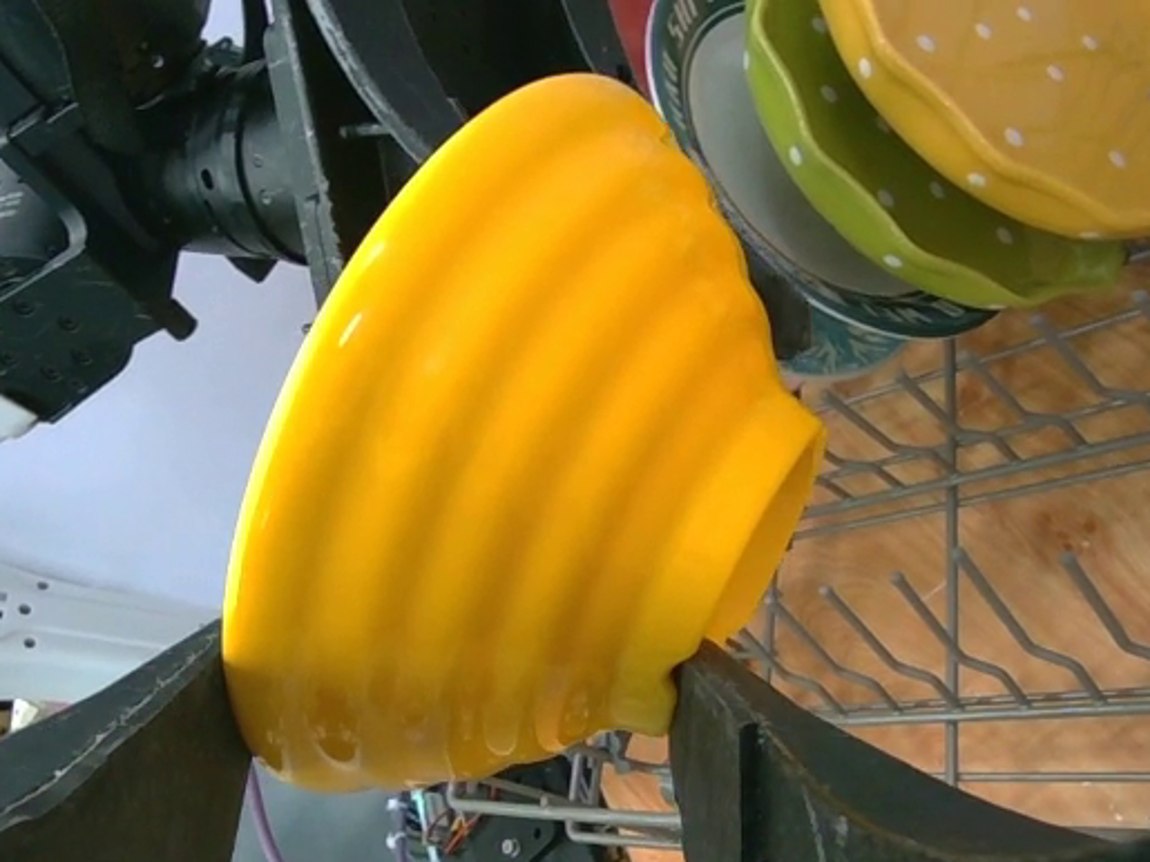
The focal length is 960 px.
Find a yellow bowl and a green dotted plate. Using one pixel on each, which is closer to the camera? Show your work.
Yellow bowl: pixel (539, 461), depth ≈ 11.7 cm
Green dotted plate: pixel (959, 248), depth ≈ 34.1 cm
Comparison: 11.7 < 34.1
Closer: yellow bowl
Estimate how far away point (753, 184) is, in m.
0.388
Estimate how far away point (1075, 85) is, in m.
0.353
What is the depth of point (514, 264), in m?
0.114
